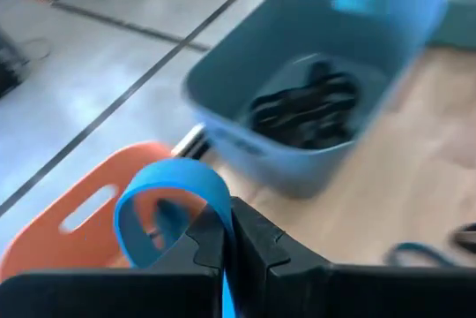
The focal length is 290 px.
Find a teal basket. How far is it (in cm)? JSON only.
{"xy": [368, 34], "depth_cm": 38.1}
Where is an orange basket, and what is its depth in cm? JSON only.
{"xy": [47, 247], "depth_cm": 26.2}
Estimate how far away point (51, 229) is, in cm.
26.1
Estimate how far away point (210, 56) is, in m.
0.335
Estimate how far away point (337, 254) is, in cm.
28.8
